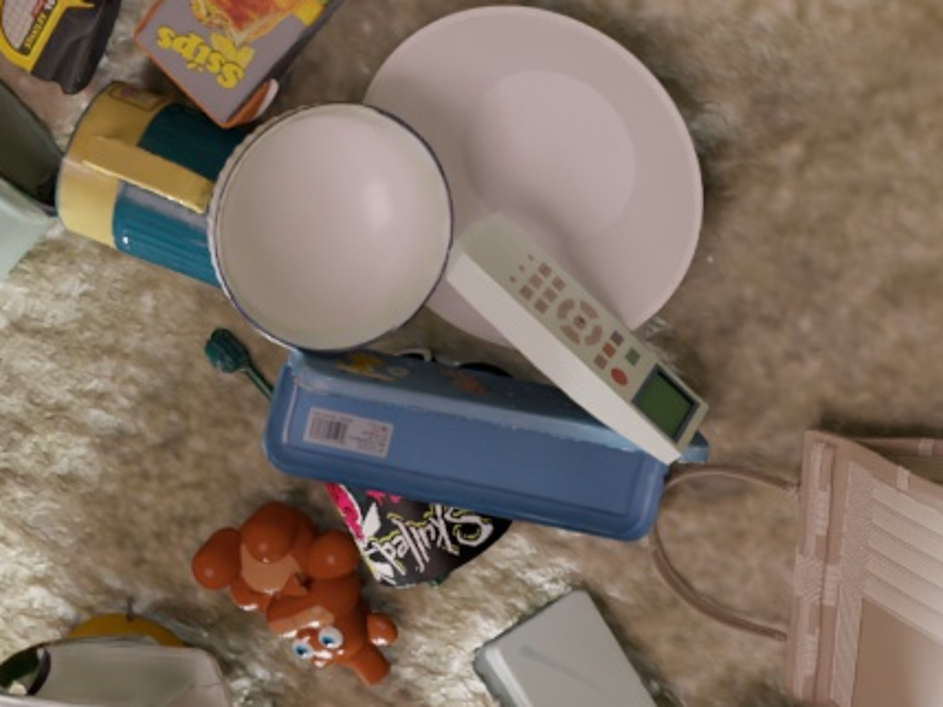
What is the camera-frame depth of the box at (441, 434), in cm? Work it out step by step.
Edge pixels: (269, 400), (667, 479)
Real span across the line of sight: about 19.8 cm
Span in pixels = sqrt((667 - 269)^2 + (479 - 400)^2) = 406 px
Focal length: about 2020 px
Depth = focal length * real span / span in pixels = 2020 * 19.8 / 406 = 98.5 cm
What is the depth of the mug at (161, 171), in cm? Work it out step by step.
Edge pixels: (110, 83), (217, 284)
Real span across the line of sight: about 11.5 cm
Span in pixels = sqrt((217 - 110)^2 + (284 - 83)^2) = 228 px
Depth = focal length * real span / span in pixels = 2020 * 11.5 / 228 = 101.9 cm
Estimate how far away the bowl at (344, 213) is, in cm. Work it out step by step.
Edge pixels: (206, 227), (454, 227)
Real span across the line of sight: about 11.8 cm
Span in pixels = 454 - 206 = 248 px
Depth = focal length * real span / span in pixels = 2020 * 11.8 / 248 = 96.1 cm
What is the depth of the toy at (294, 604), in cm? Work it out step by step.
Edge pixels: (206, 537), (389, 671)
Real span across the line of sight: about 12.9 cm
Span in pixels = sqrt((389 - 206)^2 + (671 - 537)^2) = 227 px
Depth = focal length * real span / span in pixels = 2020 * 12.9 / 227 = 114.8 cm
